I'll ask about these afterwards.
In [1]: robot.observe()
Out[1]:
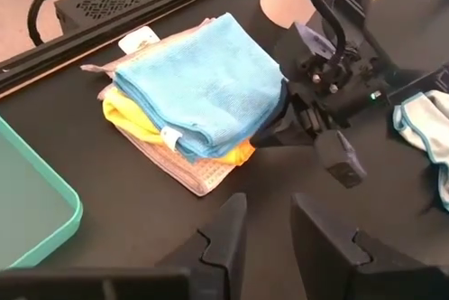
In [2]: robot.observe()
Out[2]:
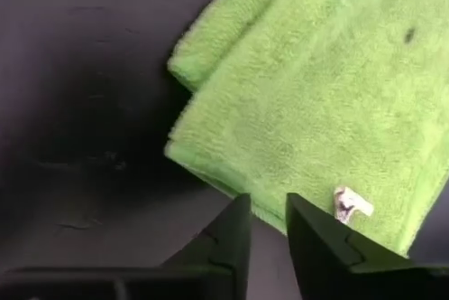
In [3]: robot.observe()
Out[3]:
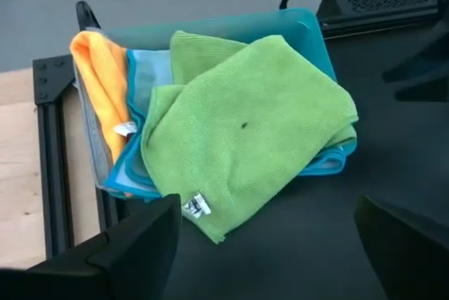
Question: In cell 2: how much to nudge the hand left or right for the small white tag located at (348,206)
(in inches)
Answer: right: 1.7

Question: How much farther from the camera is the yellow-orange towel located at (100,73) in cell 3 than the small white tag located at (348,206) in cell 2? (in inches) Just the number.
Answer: 5.1

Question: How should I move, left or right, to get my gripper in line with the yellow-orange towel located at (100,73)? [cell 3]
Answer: left

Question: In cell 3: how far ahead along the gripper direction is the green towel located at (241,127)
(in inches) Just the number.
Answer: 7.1

